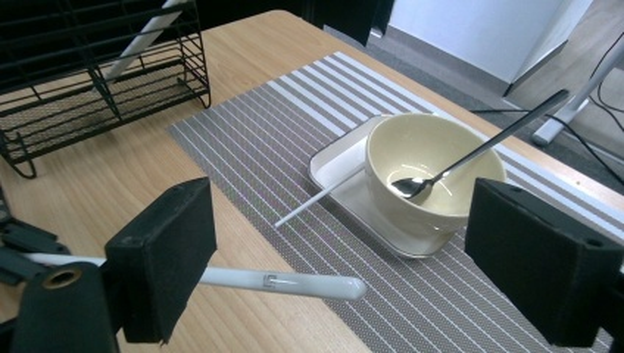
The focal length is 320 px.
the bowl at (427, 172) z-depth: 329 mm.
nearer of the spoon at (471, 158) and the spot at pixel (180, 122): The spoon at (471, 158).
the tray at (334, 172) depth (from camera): 342 mm.
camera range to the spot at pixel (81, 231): 280 mm.
